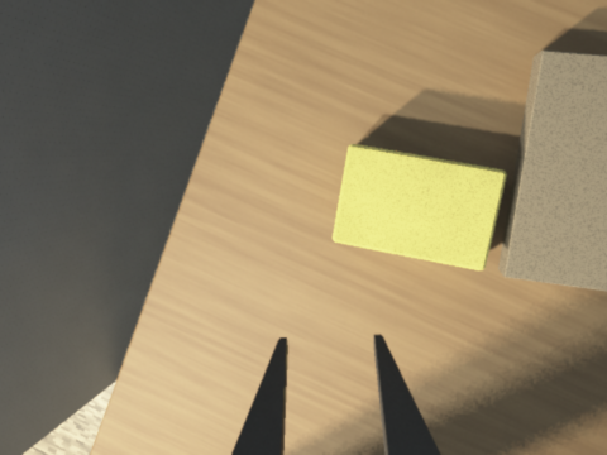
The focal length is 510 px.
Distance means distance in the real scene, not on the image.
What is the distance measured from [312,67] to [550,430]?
13.45 inches

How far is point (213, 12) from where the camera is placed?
1.077 meters

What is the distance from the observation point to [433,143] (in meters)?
0.383

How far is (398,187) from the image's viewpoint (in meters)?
0.358

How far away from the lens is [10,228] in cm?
78.5

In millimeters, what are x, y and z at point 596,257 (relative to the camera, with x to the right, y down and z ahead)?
(204, 21, 346)

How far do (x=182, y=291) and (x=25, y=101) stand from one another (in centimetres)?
43.1

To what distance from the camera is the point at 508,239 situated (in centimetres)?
36.1

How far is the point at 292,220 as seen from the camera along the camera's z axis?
0.414 m

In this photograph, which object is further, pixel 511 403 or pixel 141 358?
pixel 141 358

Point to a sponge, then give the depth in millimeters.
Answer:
[419, 206], 357 millimeters

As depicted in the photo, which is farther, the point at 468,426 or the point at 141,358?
the point at 141,358

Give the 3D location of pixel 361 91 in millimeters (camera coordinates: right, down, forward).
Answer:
(44, -104, 388)

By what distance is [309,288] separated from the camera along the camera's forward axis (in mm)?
420

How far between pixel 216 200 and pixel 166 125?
737mm

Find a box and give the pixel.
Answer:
(594, 169)

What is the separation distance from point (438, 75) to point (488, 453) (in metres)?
0.304

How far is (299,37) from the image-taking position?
392 mm
